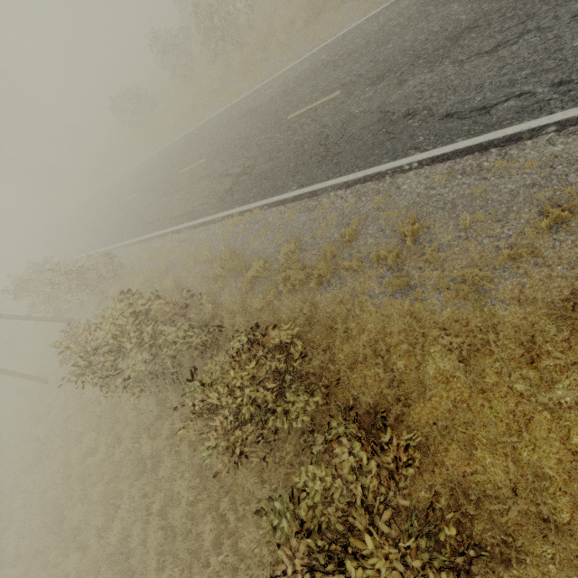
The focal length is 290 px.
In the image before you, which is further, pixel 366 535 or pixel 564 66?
pixel 564 66

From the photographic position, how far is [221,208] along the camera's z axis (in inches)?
460

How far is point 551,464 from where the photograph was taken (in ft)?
13.6

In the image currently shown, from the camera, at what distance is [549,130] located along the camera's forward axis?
5.51m

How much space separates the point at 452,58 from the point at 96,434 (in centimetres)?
1651

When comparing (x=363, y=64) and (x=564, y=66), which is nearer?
(x=564, y=66)

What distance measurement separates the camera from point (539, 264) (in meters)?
4.91

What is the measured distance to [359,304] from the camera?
662 centimetres

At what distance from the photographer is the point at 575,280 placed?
4574mm

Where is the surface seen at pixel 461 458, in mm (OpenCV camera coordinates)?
(2838, 2779, 4742)

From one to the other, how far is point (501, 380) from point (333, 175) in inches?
255

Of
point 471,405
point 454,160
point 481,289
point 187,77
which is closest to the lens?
point 471,405

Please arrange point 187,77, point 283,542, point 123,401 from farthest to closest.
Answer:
1. point 187,77
2. point 123,401
3. point 283,542

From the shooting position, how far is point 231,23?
1747cm

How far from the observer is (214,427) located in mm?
5191

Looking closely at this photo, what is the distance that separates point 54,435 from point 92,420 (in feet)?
13.2

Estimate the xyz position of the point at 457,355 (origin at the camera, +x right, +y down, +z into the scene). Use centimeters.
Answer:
(298, 117, 511)

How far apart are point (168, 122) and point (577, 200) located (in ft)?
77.5

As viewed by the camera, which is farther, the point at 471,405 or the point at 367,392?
the point at 367,392

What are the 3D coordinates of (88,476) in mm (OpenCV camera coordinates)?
(-7392, 6925, 10680)

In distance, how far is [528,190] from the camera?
543cm
